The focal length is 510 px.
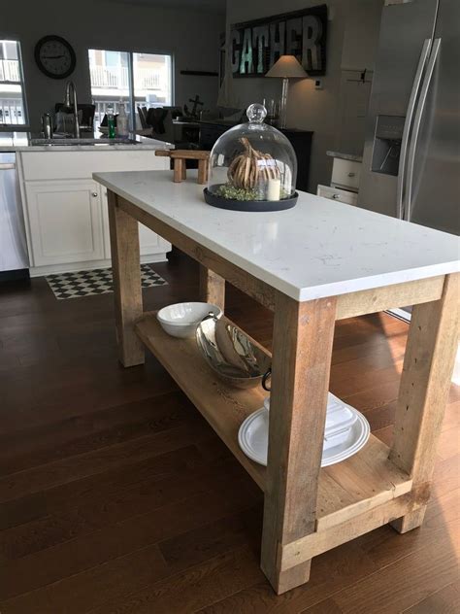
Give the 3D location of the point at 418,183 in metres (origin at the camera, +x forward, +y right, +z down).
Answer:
(2.83, 1.06, -0.69)

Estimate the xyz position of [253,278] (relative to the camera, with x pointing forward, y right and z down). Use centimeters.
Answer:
(121, 6, -7)

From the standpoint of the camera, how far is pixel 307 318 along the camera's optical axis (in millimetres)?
1065

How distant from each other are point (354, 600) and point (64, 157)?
3143 mm

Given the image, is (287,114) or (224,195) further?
(287,114)

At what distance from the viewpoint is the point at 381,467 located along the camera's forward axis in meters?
1.51

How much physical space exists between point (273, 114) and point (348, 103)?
5.47 feet

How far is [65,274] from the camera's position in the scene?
147 inches

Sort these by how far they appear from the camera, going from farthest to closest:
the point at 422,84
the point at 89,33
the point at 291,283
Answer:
the point at 89,33 → the point at 422,84 → the point at 291,283

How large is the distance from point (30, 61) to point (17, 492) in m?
9.01

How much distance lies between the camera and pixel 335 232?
4.65 ft

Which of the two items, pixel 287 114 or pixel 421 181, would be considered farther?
pixel 287 114

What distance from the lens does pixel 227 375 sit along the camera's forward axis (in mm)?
1806

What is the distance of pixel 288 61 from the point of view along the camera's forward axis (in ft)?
17.1

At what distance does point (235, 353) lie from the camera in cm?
199

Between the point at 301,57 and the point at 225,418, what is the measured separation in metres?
4.81

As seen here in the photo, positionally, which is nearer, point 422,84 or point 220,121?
point 422,84

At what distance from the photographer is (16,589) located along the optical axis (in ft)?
4.44

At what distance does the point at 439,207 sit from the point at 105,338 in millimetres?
1960

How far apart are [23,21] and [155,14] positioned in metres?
2.37

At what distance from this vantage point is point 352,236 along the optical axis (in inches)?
54.4

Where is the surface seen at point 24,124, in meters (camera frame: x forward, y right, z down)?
(9.18, -3.72, -3.30)

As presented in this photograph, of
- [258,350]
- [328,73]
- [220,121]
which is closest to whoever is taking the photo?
[258,350]
